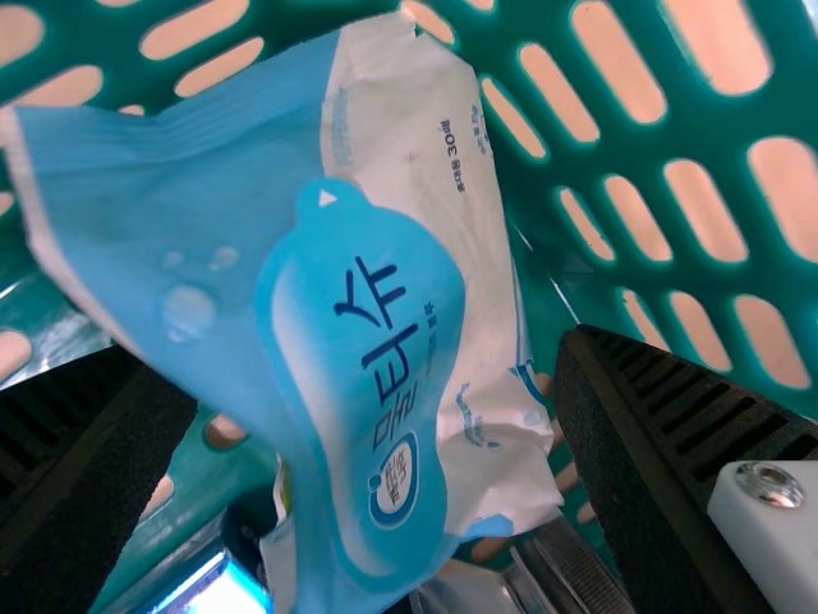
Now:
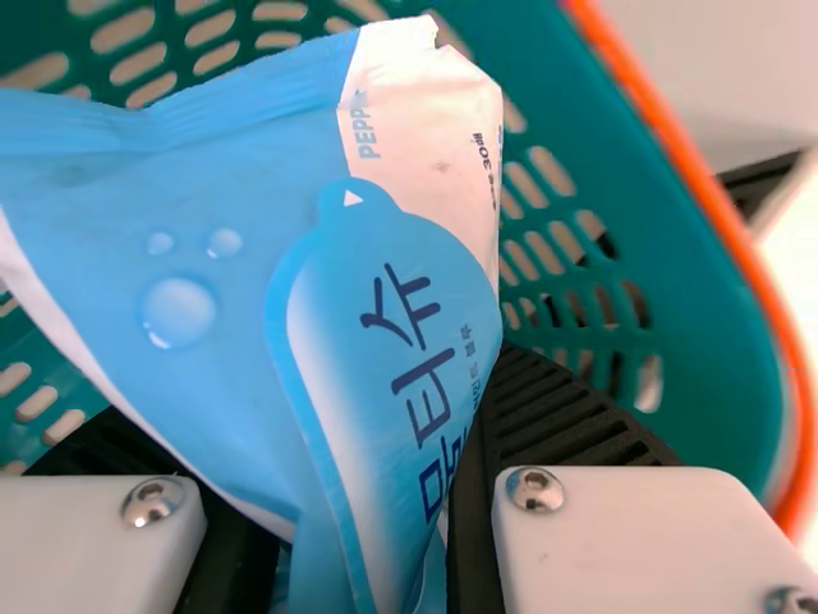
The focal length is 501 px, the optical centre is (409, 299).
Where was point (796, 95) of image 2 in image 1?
out of view
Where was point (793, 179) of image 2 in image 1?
out of view
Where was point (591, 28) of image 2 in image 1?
out of view
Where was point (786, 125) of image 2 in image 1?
out of view
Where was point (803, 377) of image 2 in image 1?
out of view
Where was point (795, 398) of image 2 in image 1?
out of view
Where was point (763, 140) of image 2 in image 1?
out of view
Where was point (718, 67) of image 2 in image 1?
out of view
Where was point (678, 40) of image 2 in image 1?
out of view
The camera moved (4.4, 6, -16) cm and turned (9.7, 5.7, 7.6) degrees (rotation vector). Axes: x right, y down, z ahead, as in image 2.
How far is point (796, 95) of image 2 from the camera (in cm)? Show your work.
Match in image 1: out of view, so can't triangulate
Depth by eye ≈ 26.1 cm
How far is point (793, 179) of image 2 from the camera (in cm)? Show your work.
Match in image 1: out of view, so can't triangulate
Depth by eye ≈ 26.2 cm
